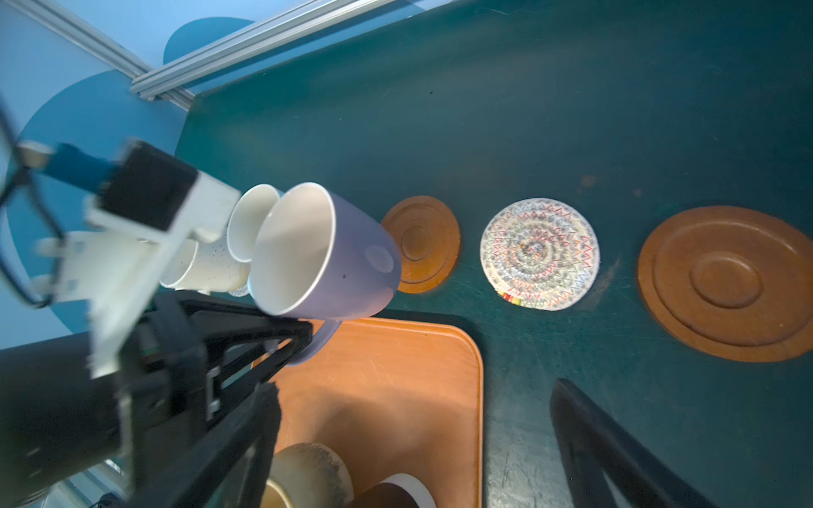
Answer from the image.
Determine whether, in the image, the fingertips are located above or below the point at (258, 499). The fingertips appear above the point at (258, 499) in the image.
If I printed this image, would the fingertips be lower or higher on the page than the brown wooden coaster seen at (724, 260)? In the image, the fingertips appear lower than the brown wooden coaster seen at (724, 260).
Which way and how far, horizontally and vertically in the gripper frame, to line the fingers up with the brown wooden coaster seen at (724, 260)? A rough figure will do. It's 25 cm to the right and 3 cm down in the gripper's frame.
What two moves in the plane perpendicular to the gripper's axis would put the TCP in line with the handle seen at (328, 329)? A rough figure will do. In the gripper's own frame, pointing the fingers straight at the handle seen at (328, 329) calls for a shift of 6 cm to the left and 7 cm down.
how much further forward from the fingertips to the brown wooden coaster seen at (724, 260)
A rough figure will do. That'd be 13 cm.
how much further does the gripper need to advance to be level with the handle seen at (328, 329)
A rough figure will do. Estimated 10 cm.
